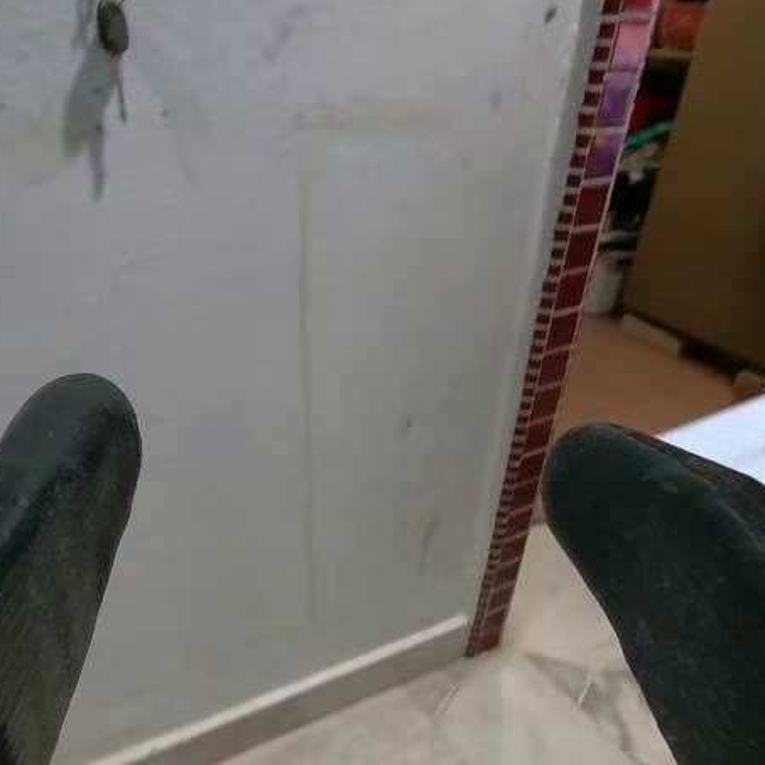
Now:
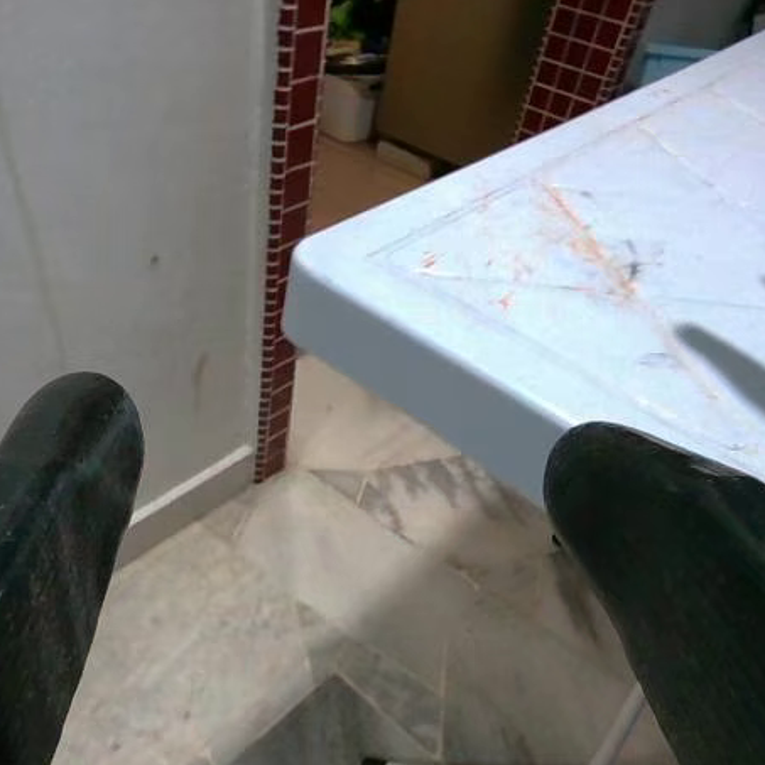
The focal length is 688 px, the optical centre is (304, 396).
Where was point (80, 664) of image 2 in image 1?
on the gripper
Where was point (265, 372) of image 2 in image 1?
[495, 543]
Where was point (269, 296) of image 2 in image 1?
[510, 469]
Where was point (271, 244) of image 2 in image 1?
[520, 419]
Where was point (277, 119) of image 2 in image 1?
[543, 305]
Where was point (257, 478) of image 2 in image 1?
[469, 652]
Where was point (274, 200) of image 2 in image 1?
[529, 378]
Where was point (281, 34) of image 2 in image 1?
[557, 232]
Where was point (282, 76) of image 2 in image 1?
[553, 268]
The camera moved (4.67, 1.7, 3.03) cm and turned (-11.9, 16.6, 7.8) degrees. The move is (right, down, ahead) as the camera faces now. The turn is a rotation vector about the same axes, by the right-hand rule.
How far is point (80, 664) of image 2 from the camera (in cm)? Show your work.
Same point in image 1: it moves with the camera, so can't triangulate
Estimated depth: about 8.0 cm
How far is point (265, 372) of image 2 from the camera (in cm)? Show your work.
Same point in image 1: (495, 543)
Lens distortion: small
Corrected for the turn = (495, 543) rotated by (11.9, -16.6, -7.8) degrees = (297, 382)
Disparity in x = 297 - 265 = 32 px
Pixels from centre = 297 - 304 = -7 px
Depth = (focal length * move right - pixels from centre * move ahead) / disparity = (688 * 4.67 - (-7) * 3.03) / 32 = (3212.96 - (-21.21)) / 32 = 3234.17 / 32 = 101.1 cm
